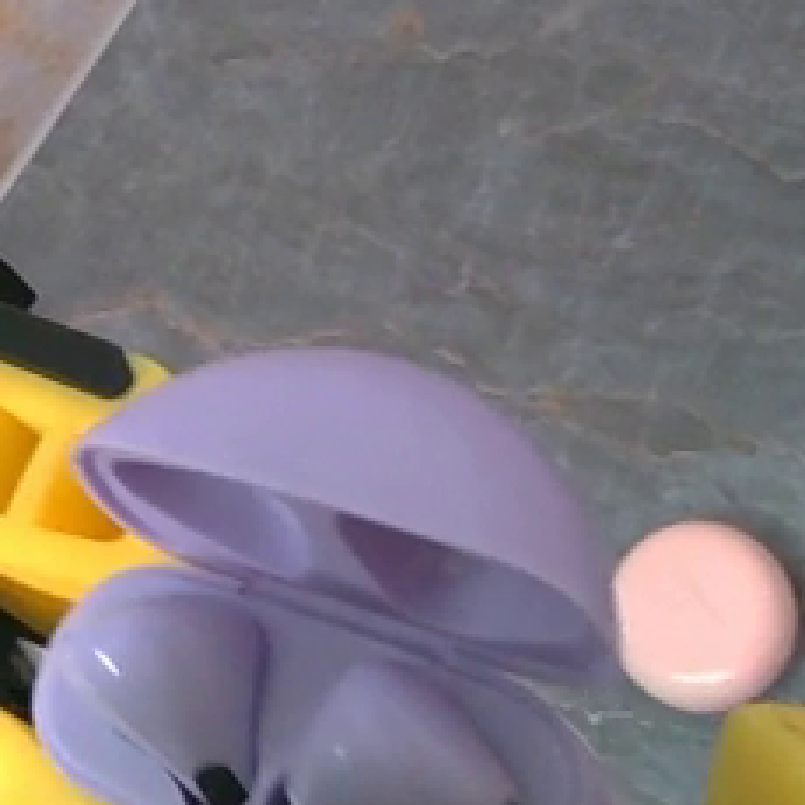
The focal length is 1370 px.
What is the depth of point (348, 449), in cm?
10.0
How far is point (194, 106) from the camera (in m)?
0.62
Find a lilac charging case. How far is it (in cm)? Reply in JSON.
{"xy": [341, 491], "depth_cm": 9.8}
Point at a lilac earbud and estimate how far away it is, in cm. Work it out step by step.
Position in the image: (393, 771)
Endpoints: (296, 756), (505, 771)
Span in the image = √((505 - 296)² + (771 - 756)²) = 210 px
Physical span ≈ 1.5 cm
Distance = focal length · physical span / span in the image = 1370 · 1.5 / 210 = 9.8 cm
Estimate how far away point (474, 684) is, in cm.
10.3
